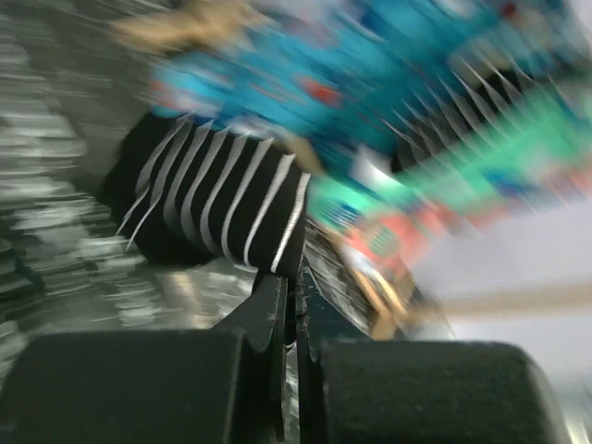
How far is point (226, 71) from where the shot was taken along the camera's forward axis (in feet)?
1.743

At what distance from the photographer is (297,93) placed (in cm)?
45.5

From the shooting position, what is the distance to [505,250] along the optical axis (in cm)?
76.9

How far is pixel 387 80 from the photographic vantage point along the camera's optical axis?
42.2 cm

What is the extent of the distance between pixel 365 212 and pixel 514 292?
496mm

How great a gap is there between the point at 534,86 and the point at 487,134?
0.059 m

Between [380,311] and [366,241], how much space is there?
0.157m

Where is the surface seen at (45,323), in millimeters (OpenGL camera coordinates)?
(-229, -89, -324)

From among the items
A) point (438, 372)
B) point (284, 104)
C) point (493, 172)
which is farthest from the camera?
point (284, 104)

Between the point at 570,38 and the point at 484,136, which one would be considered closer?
the point at 570,38

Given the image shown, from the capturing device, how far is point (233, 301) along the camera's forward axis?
9.7cm

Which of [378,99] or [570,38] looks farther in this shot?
[378,99]

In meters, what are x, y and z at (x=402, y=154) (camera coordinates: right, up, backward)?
(0.124, 0.083, -0.425)

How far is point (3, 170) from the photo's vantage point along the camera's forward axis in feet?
1.087

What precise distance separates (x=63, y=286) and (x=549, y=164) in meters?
0.510

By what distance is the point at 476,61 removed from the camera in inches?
14.11

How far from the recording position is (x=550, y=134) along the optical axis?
0.353 meters
